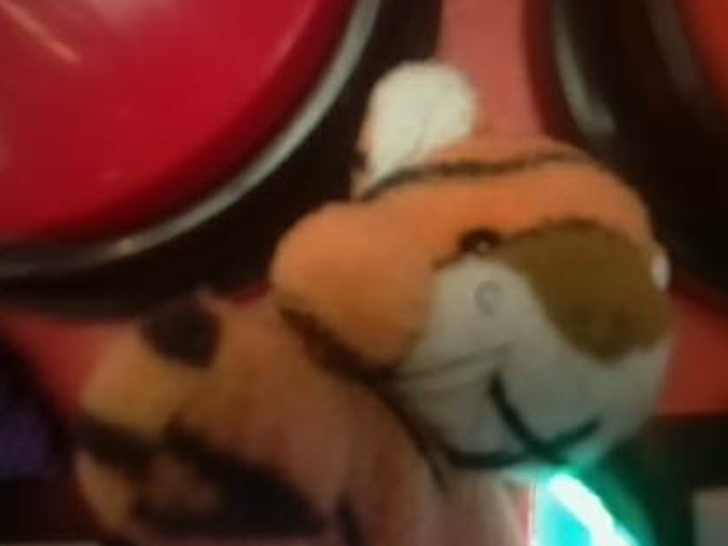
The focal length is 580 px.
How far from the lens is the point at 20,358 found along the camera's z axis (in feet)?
0.264

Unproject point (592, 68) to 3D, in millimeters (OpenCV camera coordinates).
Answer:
(28, -25, 69)

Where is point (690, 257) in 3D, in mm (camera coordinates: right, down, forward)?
(43, -2, 73)

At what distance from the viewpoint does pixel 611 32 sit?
6.6 centimetres

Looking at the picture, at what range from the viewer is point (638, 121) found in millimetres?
67

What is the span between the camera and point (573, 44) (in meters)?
0.071

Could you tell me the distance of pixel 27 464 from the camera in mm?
73

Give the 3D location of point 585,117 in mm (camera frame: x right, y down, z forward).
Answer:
(28, -20, 72)

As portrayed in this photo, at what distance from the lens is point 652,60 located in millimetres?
61

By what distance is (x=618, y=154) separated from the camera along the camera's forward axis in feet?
0.233

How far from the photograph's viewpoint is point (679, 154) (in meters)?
0.065

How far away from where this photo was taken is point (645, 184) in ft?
0.232
